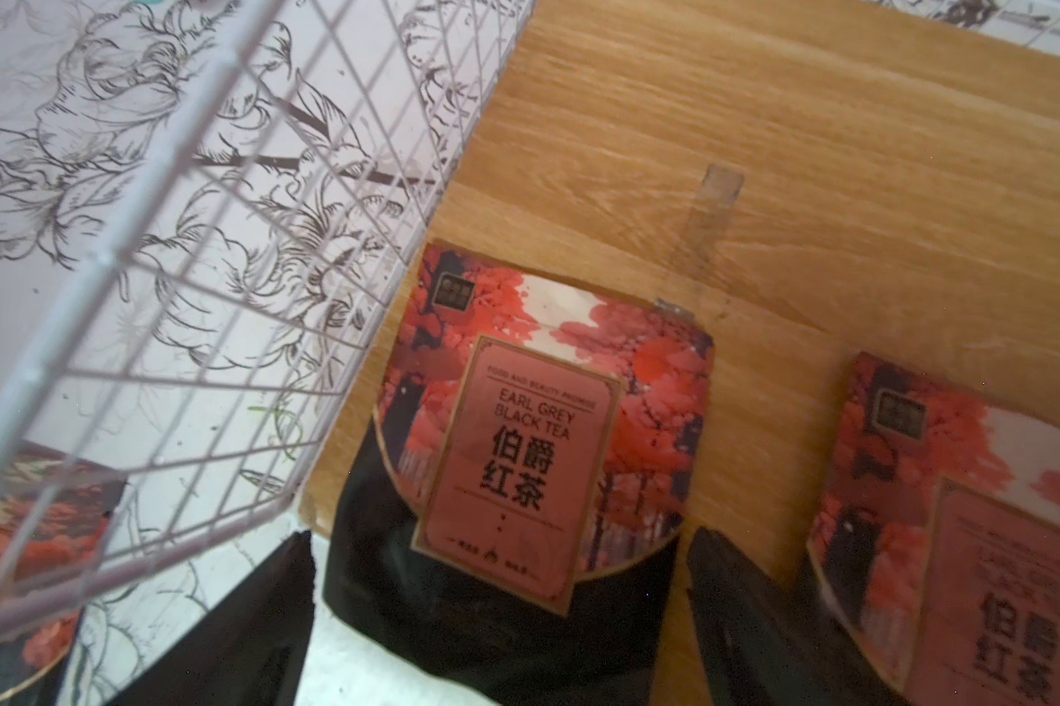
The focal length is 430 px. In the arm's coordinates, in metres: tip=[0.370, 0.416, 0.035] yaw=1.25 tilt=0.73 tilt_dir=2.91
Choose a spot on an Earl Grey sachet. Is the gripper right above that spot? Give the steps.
Earl Grey sachet: at (530, 444)
Going straight down, the gripper lands at: (505, 553)
Offset right in the image ≈ 0.006 m
Offset up in the image ≈ 0.023 m
Image right, in the arm's axes = (cos(yaw), sin(yaw)) = (cos(1.25), sin(1.25)) = (0.315, 0.949)
Image up, in the arm's axes = (-sin(yaw), cos(yaw)) = (-0.949, 0.315)
Move = offset right × image right + offset up × image up = 0.006 × (0.315, 0.949) + 0.023 × (-0.949, 0.315) = (-0.020, 0.013) m
New position = tip + move = (0.370, 0.416) + (-0.020, 0.013) = (0.350, 0.429) m
Length of the move = √((-0.020)² + 0.013²) = 0.024 m
Lined up (within 0.02 m)? 0.024 ≥ 0.02, so no
